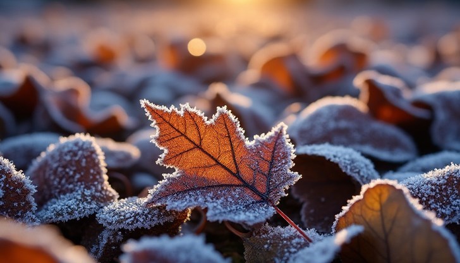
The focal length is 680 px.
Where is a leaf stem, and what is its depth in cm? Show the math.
Position in the image: (292, 223)
Endpoints: (271, 203), (311, 242)
Size in the image = sqrt((311 - 271)**2 + (242 - 203)**2) = 56 px
Real size ~ 2.3 cm
Distance = focal length * real size / size in the image = 680 * 2.3 / 56 = 27.9 cm
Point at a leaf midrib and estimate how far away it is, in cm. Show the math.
Position in the image: (217, 161)
Endpoints: (152, 110), (268, 201)
Size in the image = sqrt((268 - 152)**2 + (201 - 110)**2) = 147 px
Real size ~ 6.1 cm
Distance = focal length * real size / size in the image = 680 * 6.1 / 147 = 28.2 cm
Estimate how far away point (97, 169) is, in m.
0.320
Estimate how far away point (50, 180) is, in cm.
32.2
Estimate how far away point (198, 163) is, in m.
0.282
